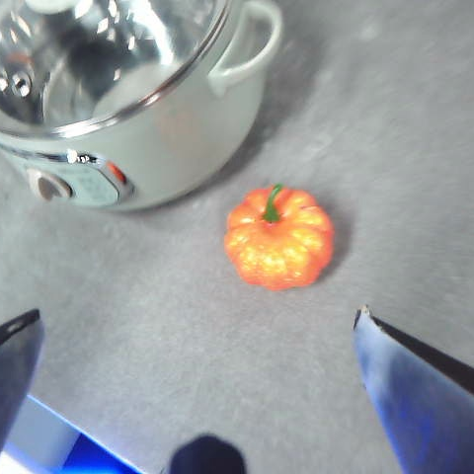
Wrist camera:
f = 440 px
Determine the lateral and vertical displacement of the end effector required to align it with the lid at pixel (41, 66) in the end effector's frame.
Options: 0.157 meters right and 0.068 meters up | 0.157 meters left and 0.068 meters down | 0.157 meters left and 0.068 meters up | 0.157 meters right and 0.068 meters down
0.157 meters left and 0.068 meters up
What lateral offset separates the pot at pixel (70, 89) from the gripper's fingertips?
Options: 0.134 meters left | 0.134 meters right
0.134 meters left
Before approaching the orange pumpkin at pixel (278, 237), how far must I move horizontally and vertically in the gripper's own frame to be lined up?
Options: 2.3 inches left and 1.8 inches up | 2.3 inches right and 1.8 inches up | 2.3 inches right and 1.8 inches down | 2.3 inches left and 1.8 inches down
2.3 inches right and 1.8 inches down
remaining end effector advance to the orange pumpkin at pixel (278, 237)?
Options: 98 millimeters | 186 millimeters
186 millimeters
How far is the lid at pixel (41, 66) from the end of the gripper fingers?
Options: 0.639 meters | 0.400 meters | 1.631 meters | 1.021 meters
0.400 meters
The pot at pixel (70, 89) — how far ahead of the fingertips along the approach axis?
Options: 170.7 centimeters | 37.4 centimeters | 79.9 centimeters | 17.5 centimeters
37.4 centimeters
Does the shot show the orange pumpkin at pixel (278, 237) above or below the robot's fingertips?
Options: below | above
above
